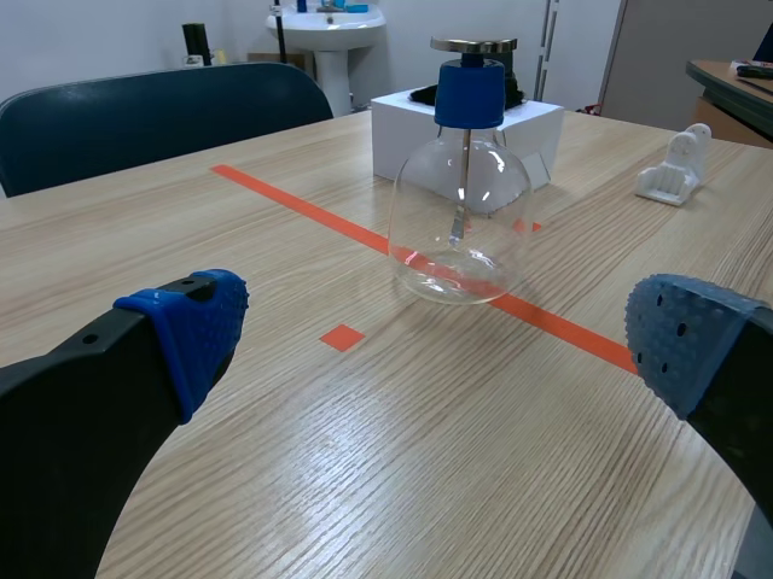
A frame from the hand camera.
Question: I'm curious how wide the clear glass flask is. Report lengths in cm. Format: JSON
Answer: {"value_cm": 8.5}

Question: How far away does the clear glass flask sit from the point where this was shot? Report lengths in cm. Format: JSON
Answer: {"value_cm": 26.8}

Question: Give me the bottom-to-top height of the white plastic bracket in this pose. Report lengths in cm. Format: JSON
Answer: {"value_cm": 5.7}

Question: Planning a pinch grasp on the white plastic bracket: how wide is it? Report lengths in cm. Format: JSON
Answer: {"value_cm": 4.3}

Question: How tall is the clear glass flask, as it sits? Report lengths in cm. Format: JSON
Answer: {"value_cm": 10.2}

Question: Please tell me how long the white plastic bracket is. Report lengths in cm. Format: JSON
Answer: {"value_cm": 8.4}

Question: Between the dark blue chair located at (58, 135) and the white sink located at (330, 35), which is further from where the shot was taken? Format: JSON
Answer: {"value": "white sink"}

